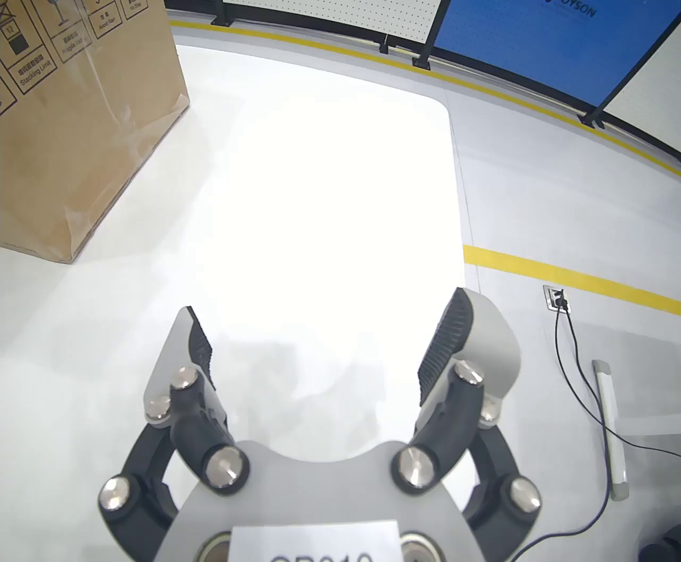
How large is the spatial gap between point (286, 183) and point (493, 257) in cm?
103.9

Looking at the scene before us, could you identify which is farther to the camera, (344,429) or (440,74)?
(440,74)

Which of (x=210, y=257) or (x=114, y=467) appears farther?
(x=210, y=257)

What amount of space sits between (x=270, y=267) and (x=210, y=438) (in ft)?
0.54

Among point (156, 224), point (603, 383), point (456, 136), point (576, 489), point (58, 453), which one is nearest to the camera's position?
point (58, 453)

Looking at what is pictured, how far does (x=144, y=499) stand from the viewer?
0.06 m

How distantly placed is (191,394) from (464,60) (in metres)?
2.60

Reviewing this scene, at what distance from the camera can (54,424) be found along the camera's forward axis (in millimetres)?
152

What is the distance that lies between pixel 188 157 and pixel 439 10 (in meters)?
2.29

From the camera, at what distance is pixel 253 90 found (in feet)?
1.07

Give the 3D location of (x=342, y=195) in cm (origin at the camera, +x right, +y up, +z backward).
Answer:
(0.9, 8.8, -26.7)

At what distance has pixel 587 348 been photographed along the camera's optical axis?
89.7cm

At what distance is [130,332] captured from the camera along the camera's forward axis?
0.18 metres

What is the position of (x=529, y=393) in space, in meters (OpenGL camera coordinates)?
(0.617, -0.353, -0.781)

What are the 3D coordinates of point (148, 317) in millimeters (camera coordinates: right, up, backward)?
(-139, -28, -190)

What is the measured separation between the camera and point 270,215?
0.24 meters

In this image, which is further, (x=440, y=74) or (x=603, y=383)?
(x=440, y=74)

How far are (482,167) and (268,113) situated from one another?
1.39 metres

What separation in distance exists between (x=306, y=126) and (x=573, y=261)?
1.38m

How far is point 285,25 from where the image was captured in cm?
174.5

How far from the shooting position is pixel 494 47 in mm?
1667

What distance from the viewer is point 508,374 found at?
0.08 meters

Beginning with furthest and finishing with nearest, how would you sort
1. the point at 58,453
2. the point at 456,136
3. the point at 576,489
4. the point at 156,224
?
the point at 456,136 → the point at 576,489 → the point at 156,224 → the point at 58,453
